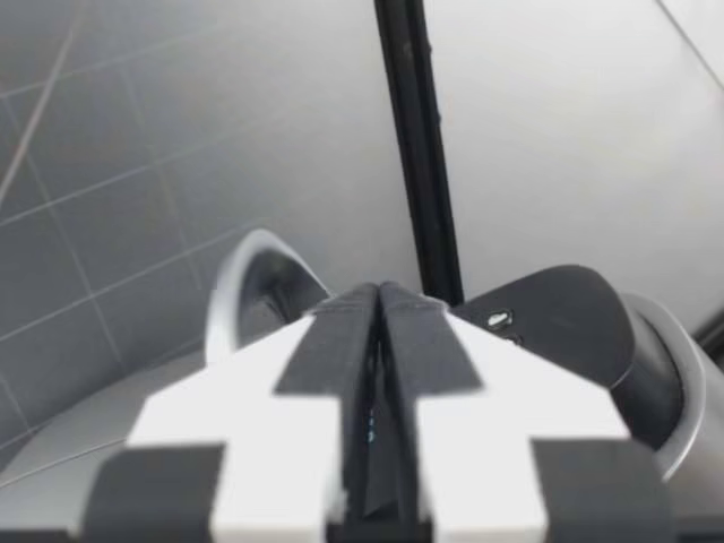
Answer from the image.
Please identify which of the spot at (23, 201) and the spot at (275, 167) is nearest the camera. the spot at (23, 201)
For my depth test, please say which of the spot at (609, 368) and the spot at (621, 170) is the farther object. the spot at (621, 170)
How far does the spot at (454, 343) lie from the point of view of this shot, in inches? 3.3 inches
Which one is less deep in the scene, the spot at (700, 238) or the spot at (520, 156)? the spot at (520, 156)
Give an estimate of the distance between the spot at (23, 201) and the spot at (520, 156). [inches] 12.0 inches
